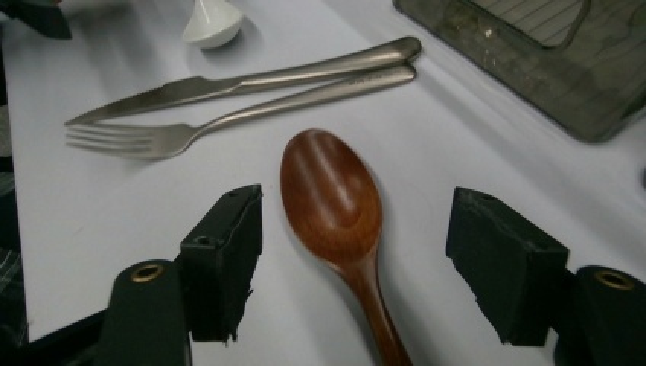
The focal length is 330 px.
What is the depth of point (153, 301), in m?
0.057
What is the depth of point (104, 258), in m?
0.167
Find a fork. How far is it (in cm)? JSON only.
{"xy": [122, 141], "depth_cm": 19.7}
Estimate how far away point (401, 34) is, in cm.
20.4
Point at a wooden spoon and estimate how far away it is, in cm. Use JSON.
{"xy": [328, 188], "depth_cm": 15.1}
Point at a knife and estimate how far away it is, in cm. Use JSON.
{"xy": [186, 90], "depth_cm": 21.0}
